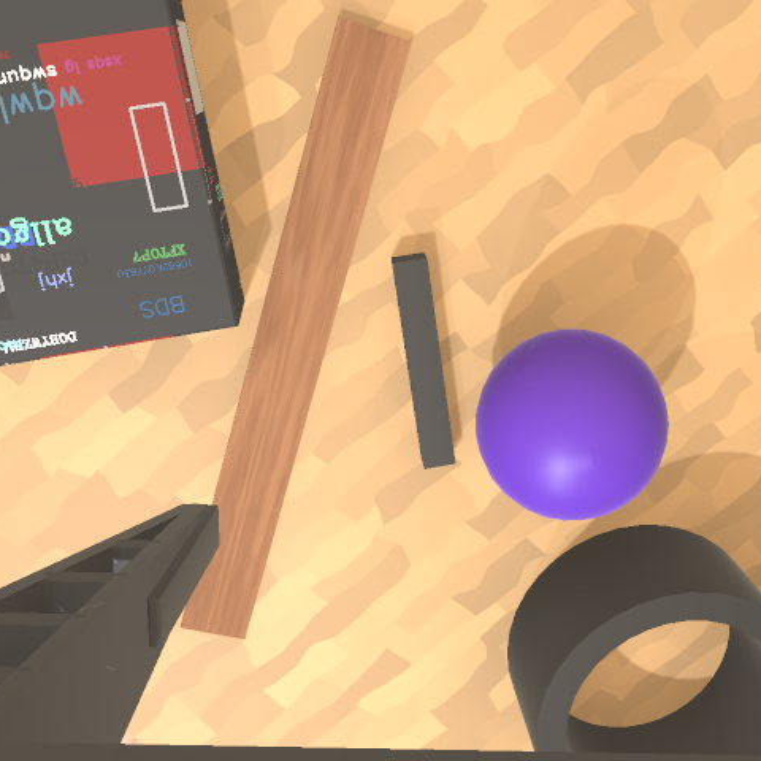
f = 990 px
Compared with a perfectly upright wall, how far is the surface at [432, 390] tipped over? 90 degrees.
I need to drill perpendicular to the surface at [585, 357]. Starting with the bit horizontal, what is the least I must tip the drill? 28 degrees.
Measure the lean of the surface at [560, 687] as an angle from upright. 89 degrees.
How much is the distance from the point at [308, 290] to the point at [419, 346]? 3.9 cm.
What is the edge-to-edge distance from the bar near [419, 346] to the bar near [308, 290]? 1.2 cm.
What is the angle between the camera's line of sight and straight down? 18 degrees.
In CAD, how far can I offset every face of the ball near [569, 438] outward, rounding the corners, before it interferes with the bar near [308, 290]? 5.1 cm.
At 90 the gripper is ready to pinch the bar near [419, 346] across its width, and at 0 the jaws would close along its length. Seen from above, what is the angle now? 81 degrees.
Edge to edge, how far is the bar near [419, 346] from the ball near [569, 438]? 1.1 cm.
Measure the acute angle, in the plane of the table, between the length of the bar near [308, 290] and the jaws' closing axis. 74 degrees.
